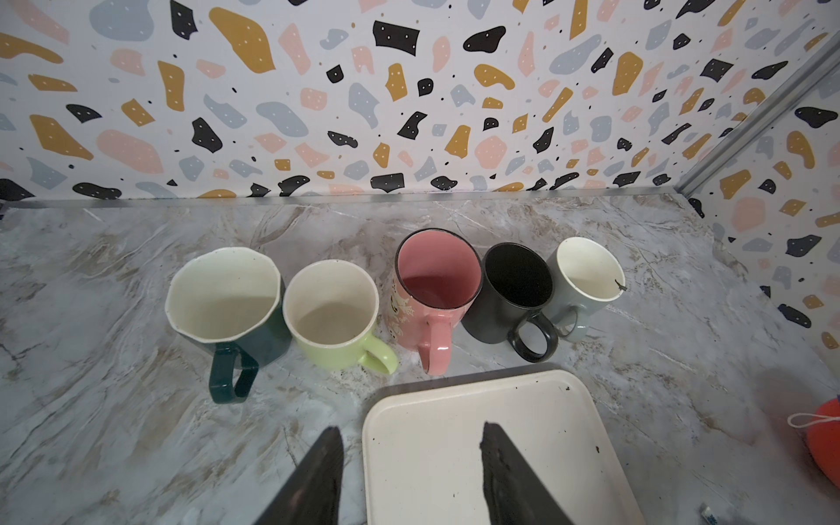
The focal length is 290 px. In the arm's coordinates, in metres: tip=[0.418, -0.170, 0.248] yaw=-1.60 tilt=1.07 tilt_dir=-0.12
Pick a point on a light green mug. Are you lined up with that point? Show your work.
Light green mug: pixel (330, 298)
Spot straight below the gripper: (373, 478)
Error right in the image ≈ -0.058 m
Error up in the image ≈ 0.152 m
Image right, in the arm's axes = (cos(yaw), sin(yaw)) = (cos(-1.60), sin(-1.60)) = (-0.029, -1.000)
Image up, in the arm's axes = (-sin(yaw), cos(yaw)) = (1.000, -0.029)
Move = error right × image right + error up × image up = -0.058 × (-0.029, -1.000) + 0.152 × (1.000, -0.029) = (0.154, 0.054) m
Goal = tip + move = (0.418, -0.170) + (0.154, 0.054) = (0.572, -0.116) m
Length of the move = √(0.154² + 0.054²) = 0.163 m
Lined up (within 0.02 m)? 0.163 ≥ 0.02, so no
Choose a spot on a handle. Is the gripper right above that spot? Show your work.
Handle: pixel (225, 392)
Spot straight below the gripper: (373, 478)
Error right in the image ≈ -0.118 m
Error up in the image ≈ 0.049 m
Image right, in the arm's axes = (cos(yaw), sin(yaw)) = (cos(-1.60), sin(-1.60)) = (-0.029, -1.000)
Image up, in the arm's axes = (-sin(yaw), cos(yaw)) = (1.000, -0.029)
Move = error right × image right + error up × image up = -0.118 × (-0.029, -1.000) + 0.049 × (1.000, -0.029) = (0.052, 0.117) m
Goal = tip + move = (0.418, -0.170) + (0.052, 0.117) = (0.470, -0.053) m
Length of the move = √(0.052² + 0.117²) = 0.128 m
Lined up (within 0.02 m)? 0.128 ≥ 0.02, so no
